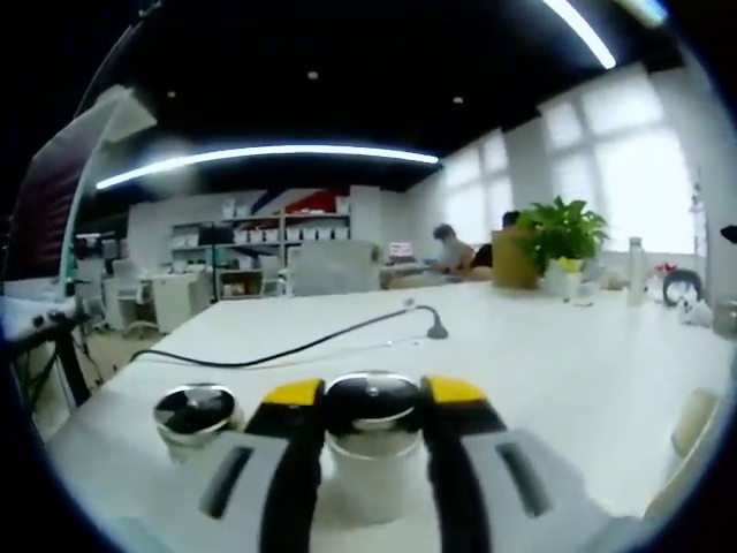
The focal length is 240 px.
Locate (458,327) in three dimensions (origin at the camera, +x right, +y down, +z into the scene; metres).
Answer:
(0.169, 0.109, 0.449)

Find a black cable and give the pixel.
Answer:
[290,350]

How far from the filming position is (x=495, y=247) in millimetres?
938

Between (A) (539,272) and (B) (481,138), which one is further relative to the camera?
(B) (481,138)

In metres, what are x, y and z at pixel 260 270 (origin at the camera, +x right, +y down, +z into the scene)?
(-2.314, -0.056, 4.508)

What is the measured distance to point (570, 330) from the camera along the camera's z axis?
34.1cm

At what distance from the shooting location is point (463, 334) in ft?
1.329

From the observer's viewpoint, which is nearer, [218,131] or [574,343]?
[574,343]

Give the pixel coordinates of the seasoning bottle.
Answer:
(371, 444)

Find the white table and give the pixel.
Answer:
[576, 380]

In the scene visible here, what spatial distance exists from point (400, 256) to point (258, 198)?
11.618 feet

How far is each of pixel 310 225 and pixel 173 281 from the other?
10.150ft

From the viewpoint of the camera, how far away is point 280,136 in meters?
3.077

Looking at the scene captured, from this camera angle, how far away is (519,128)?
2215mm

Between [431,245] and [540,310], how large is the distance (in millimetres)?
4388

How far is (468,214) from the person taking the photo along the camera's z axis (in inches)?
141.46

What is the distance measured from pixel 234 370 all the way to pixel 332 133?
3.813 m

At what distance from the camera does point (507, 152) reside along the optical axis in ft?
8.378

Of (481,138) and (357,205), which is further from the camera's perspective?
(357,205)

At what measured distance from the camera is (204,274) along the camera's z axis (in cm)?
320.1
